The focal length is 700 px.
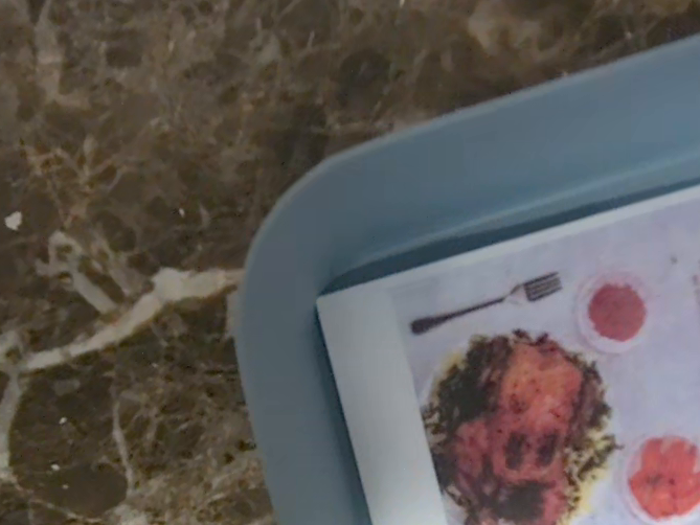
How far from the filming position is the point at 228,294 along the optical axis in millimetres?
156

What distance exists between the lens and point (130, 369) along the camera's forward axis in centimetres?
15.6

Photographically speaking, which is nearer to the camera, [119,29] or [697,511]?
[697,511]

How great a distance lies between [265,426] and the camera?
0.111 metres

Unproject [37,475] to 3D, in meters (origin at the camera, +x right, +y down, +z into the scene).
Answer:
(-0.071, 0.046, 0.155)

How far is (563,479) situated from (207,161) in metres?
0.099

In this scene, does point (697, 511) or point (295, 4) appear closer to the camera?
point (697, 511)

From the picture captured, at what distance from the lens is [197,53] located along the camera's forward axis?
6.41 inches

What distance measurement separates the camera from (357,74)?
159 millimetres

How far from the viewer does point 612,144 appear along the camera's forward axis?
0.447 feet

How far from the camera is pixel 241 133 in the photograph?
16.0 centimetres

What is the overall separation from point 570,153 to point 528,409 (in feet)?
0.156

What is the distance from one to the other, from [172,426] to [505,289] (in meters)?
0.078

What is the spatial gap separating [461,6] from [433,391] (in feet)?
0.248

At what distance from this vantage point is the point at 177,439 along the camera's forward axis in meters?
0.154

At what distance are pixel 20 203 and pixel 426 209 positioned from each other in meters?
0.091

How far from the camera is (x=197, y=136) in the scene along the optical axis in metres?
0.161

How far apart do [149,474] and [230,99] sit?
7.9cm

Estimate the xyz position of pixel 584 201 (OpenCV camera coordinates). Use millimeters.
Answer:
(48, -11, 149)

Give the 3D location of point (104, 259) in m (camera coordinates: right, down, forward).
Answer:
(-0.055, 0.001, 0.160)
